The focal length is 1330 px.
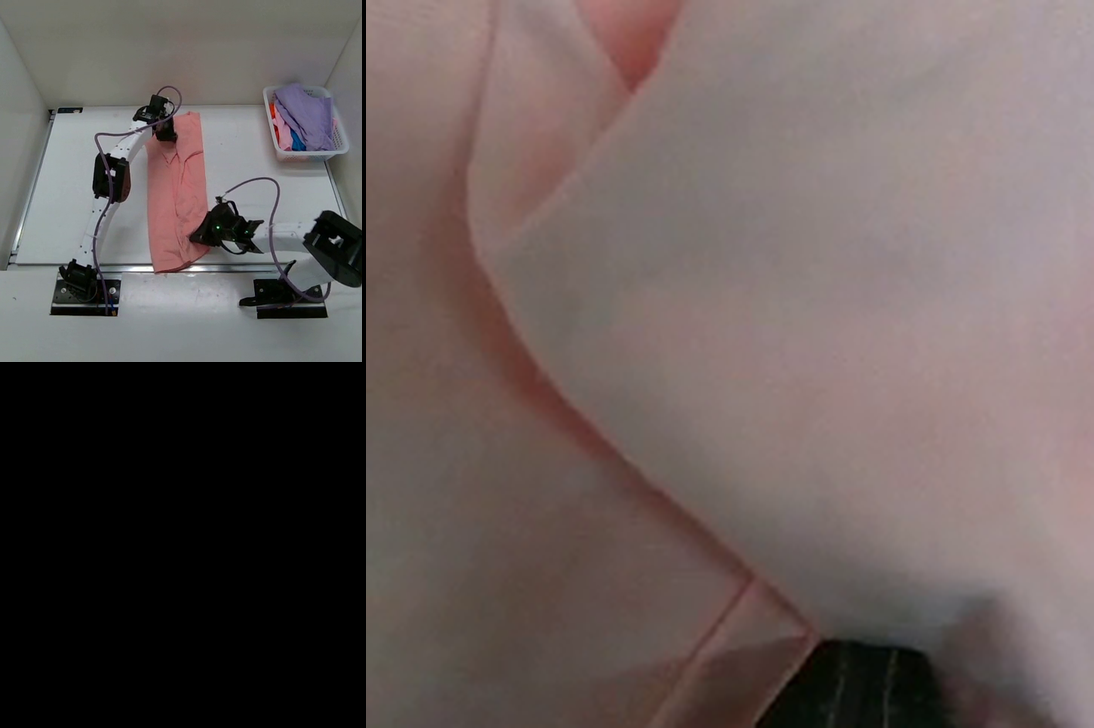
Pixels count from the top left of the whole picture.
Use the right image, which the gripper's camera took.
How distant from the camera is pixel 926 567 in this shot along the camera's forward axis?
0.132m

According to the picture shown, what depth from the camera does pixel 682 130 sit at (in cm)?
12.7

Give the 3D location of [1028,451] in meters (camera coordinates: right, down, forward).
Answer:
(0.031, 0.009, 0.137)

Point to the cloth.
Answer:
[977, 211]

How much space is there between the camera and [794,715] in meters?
0.115

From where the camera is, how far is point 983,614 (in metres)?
0.134

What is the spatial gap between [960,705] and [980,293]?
0.044m

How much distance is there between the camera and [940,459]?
0.440ft

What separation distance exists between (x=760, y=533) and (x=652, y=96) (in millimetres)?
43

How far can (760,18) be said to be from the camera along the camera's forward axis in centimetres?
12.6

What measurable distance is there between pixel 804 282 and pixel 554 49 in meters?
0.031

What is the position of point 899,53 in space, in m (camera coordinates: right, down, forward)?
(0.016, -0.029, 0.130)

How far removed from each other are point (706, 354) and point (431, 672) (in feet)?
0.141

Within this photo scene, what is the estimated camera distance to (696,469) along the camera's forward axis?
5.24 inches

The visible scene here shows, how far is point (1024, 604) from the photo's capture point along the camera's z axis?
13.5 cm
